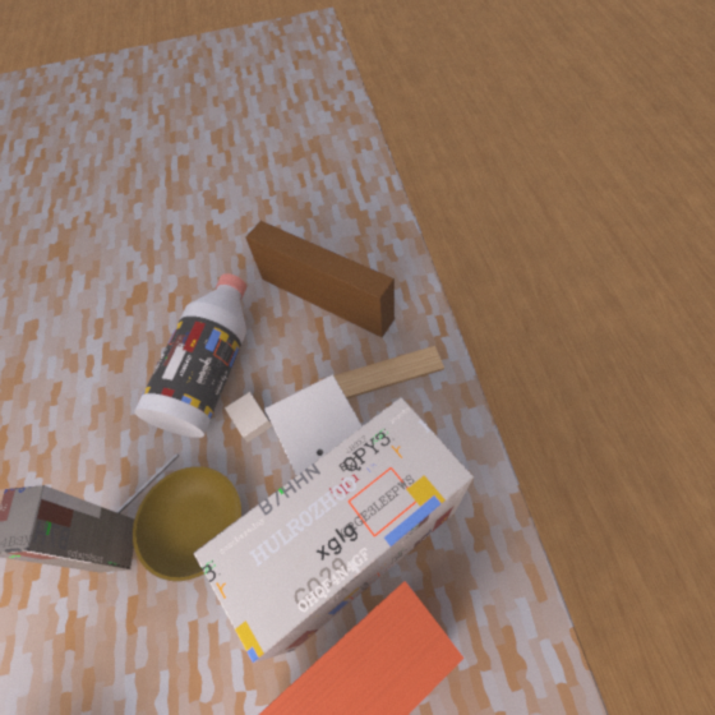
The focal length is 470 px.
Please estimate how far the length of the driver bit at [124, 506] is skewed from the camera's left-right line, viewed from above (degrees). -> roughly 49 degrees
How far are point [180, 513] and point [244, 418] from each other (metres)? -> roughly 0.102 m
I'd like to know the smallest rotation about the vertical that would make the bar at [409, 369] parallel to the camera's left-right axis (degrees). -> roughly 16 degrees
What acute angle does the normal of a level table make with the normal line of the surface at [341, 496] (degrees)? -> roughly 0 degrees
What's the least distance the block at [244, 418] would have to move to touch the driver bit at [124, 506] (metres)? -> roughly 0.061 m
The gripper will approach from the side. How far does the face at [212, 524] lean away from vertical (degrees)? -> roughly 90 degrees
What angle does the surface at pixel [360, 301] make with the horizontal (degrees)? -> roughly 90 degrees
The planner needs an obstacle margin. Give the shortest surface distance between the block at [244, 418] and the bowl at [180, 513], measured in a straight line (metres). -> roughly 0.039 m
